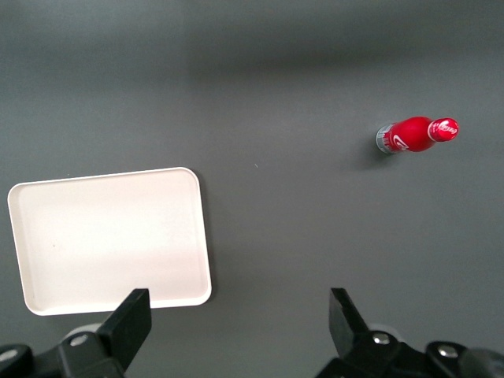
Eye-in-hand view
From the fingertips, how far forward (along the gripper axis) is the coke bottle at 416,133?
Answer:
10.4 inches more.
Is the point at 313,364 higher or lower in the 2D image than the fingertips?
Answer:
In the 2D image, the point at 313,364 appears lower than the fingertips.
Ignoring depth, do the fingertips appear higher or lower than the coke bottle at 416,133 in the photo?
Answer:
The fingertips are lower in the photo.
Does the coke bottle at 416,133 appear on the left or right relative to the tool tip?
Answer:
Right.
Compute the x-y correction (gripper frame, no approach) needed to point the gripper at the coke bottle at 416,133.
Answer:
It's 8.8 inches to the right and 3.8 inches up in the gripper's frame.
